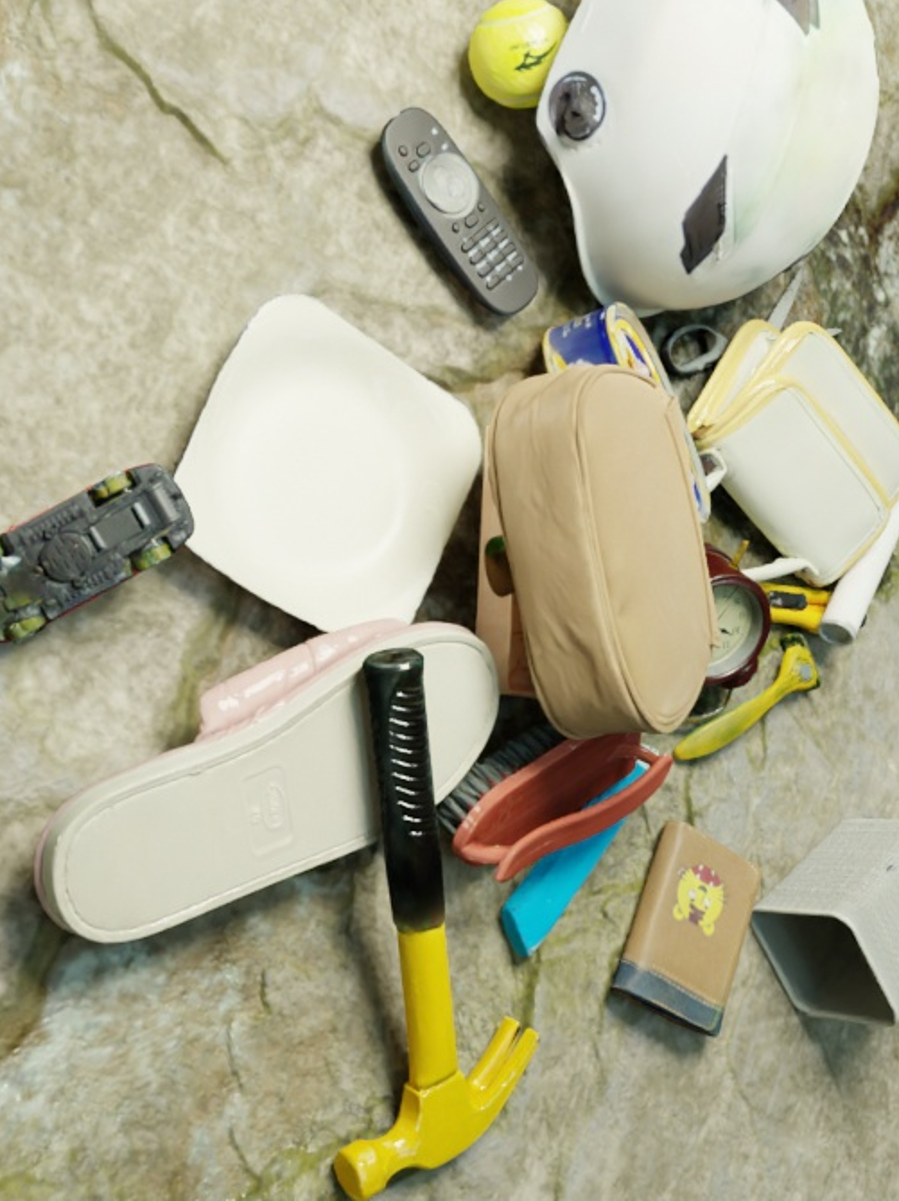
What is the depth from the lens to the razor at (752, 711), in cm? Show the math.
Edge pixels: (803, 636), (679, 761)
Physical size across the view ≈ 11.6 cm
Size in the image = √((803 − 679)² + (761 − 636)²) = 176 px
Focal length ≈ 1650 px
Depth = focal length × physical size / size in the image = 1650 × 11.6 / 176 = 108.8 cm
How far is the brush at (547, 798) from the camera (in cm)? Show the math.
Edge pixels: (459, 858), (648, 749)
Physical size across the view ≈ 12.7 cm
Size in the image = √((648 − 459)² + (858 − 749)²) = 218 px
Depth = focal length × physical size / size in the image = 1650 × 12.7 / 218 = 96.1 cm
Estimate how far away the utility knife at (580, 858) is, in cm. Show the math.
Edge pixels: (648, 762), (509, 948)
Physical size across the view ≈ 14.1 cm
Size in the image = √((648 − 509)² + (948 − 762)²) = 232 px
Depth = focal length × physical size / size in the image = 1650 × 14.1 / 232 = 100.3 cm
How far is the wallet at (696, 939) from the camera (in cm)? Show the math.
Edge pixels: (719, 842), (663, 1012)
Physical size across the view ≈ 11.3 cm
Size in the image = √((719 − 663)² + (1012 − 842)²) = 179 px
Depth = focal length × physical size / size in the image = 1650 × 11.3 / 179 = 104.2 cm
